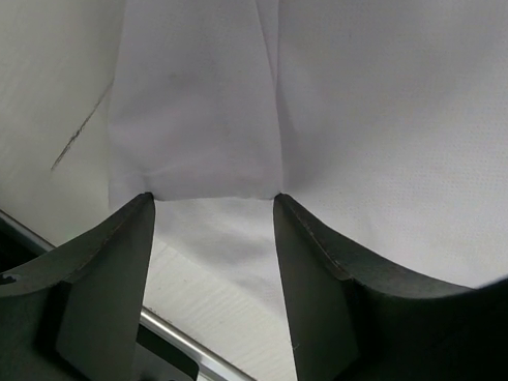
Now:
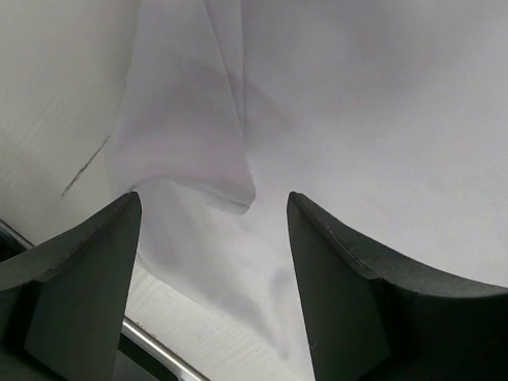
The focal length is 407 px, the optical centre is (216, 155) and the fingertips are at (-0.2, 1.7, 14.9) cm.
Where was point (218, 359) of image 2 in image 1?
[240, 341]
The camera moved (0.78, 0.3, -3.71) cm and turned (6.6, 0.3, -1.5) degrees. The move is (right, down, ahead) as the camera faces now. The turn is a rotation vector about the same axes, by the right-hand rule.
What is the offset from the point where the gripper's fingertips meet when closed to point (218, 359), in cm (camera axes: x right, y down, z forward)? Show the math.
Match in image 1: (240, 341)
Lens distortion: small
Without the rotation = (240, 341) rotated by (-6.6, -0.3, 1.5) degrees = (233, 402)
Parallax in y = 402 - 359 = 43 px
Pixels from centre = 402 - 155 = 247 px
Depth = (focal length · move down - pixels from centre · move ahead) / parallax = (407 · 0.3 - 247 · (-3.71)) / 43 = (122.1 - (-916.37)) / 43 = 1038.47 / 43 = 24.2 cm
Right of the camera = (x - centre x) · depth / focal length = (218 - 216) · 24.2 / 407 = 0.1 cm
Down from the camera = (y - centre y) · depth / focal length = (359 - 155) · 24.2 / 407 = 12.1 cm
From the fingertips = (right, down, depth) - fingertips = (0.1, 12.1, 24.2) - (-0.2, 1.7, 14.9) = (0.3, 10.4, 9.3) cm
Between the fingers? no
